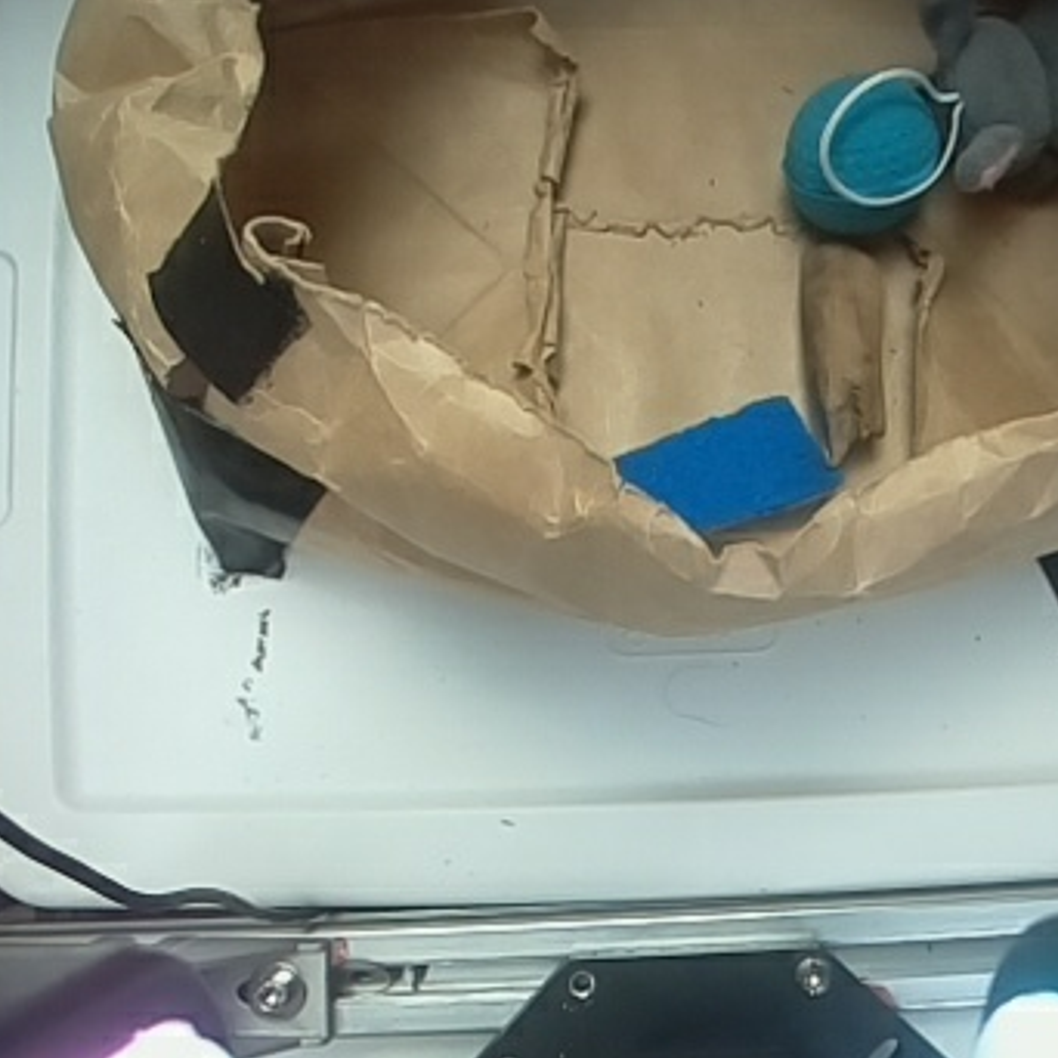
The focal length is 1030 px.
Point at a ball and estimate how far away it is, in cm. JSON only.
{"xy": [864, 143], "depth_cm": 25.0}
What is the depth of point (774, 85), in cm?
28.8
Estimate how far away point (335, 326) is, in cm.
16.3
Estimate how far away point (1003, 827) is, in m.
0.28
